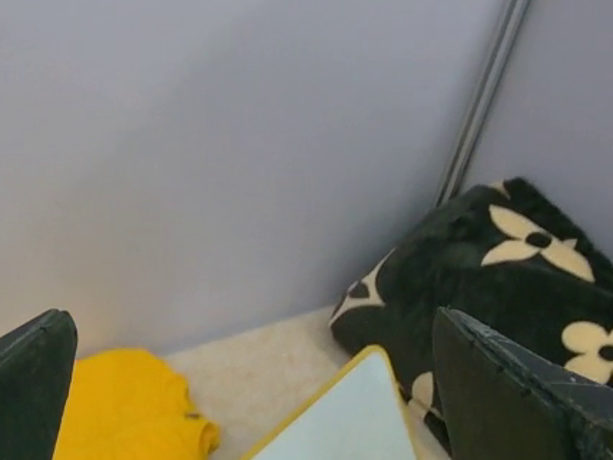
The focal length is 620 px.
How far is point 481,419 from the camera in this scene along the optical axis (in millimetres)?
121

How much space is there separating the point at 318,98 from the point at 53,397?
73.7 centimetres

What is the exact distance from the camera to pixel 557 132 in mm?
943

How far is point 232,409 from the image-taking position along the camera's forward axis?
2.792ft

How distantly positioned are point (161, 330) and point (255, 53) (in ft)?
1.366

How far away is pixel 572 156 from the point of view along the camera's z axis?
935 mm

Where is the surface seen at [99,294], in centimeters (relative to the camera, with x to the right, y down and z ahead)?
(-27.1, 8.4, 78.5)

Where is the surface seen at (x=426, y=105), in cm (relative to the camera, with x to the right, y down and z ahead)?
(18.0, -19.0, 97.1)

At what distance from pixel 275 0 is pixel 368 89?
0.218 meters

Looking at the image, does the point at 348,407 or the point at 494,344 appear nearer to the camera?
the point at 494,344

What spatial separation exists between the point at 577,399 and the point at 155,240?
735 mm

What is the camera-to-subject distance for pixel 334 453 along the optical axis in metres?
0.575

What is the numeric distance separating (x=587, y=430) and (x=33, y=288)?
2.408 feet

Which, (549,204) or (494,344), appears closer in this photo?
(494,344)

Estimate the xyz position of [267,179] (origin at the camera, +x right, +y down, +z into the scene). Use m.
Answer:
(-0.056, -0.068, 0.853)

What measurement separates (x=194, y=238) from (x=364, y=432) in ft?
1.170

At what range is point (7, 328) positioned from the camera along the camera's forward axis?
72.6cm

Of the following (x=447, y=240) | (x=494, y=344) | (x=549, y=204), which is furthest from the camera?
(x=549, y=204)

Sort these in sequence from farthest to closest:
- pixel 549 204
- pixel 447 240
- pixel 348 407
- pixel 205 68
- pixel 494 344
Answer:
pixel 549 204
pixel 447 240
pixel 205 68
pixel 348 407
pixel 494 344

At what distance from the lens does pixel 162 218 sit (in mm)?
781

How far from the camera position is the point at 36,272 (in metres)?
0.709

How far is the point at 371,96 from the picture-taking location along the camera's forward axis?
0.889 m

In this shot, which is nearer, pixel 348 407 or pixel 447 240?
pixel 348 407
